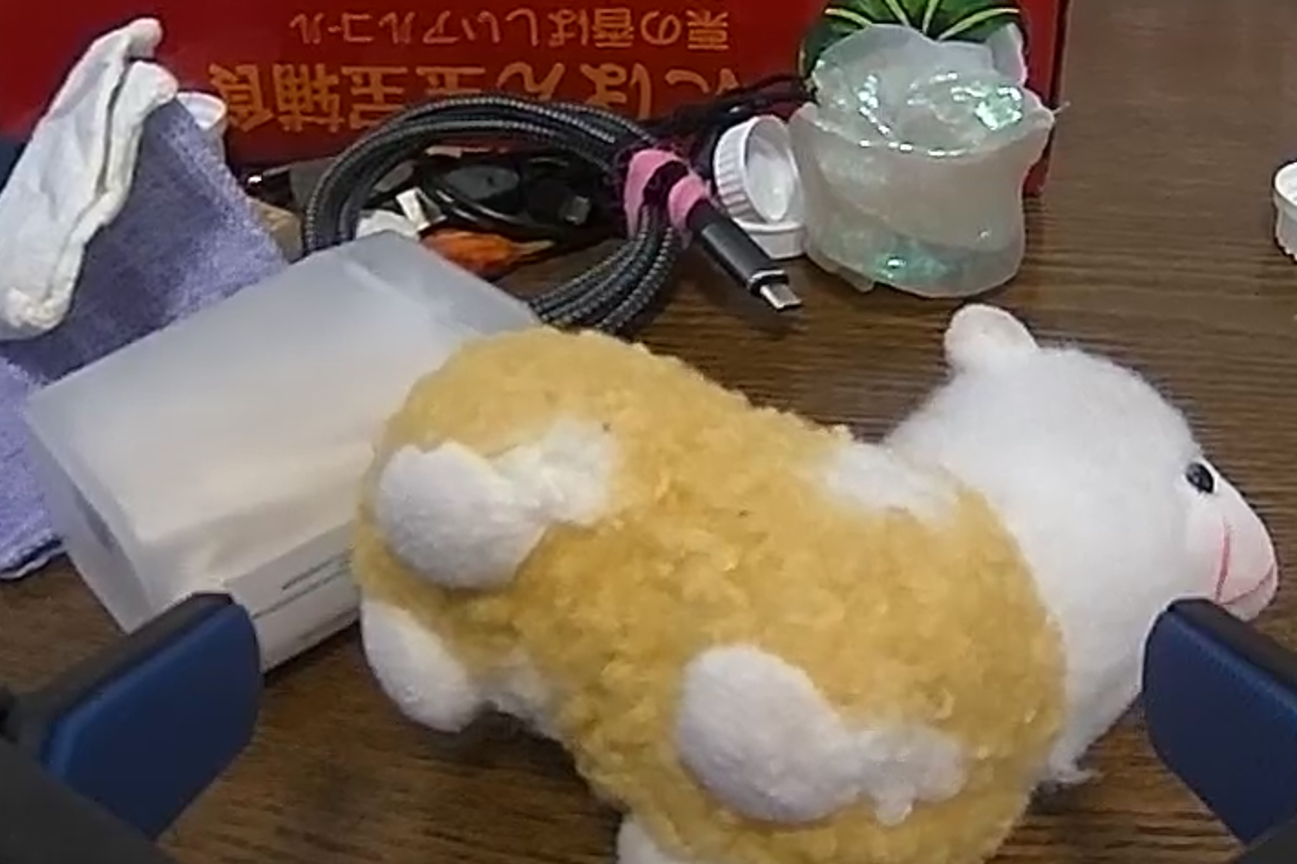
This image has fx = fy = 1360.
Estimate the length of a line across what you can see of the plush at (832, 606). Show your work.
Actual size ≈ 8.6 cm
Endpoints: (574, 334), (1023, 807)
Size in pixels = √((1023 − 574)² + (807 − 334)²) = 652 px
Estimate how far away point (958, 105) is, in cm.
29.1
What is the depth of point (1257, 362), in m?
0.293
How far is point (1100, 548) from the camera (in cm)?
17.3
